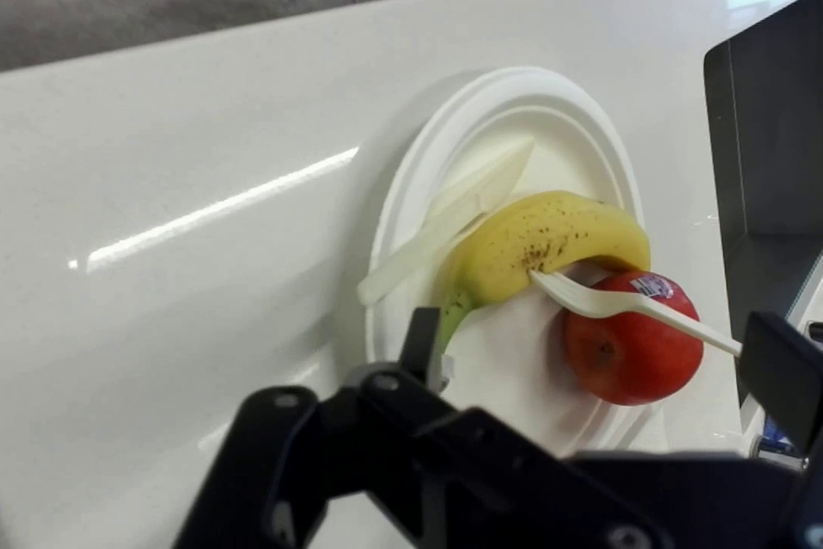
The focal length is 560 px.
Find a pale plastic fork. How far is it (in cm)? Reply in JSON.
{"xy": [601, 303], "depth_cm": 27.9}
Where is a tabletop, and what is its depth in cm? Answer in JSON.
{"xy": [144, 304], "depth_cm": 17.3}
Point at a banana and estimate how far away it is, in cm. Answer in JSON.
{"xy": [560, 229], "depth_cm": 27.5}
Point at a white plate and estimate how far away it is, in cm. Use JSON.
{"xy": [518, 84], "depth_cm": 27.5}
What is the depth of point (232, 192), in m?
0.190
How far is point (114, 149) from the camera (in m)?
0.163
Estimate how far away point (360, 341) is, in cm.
23.4
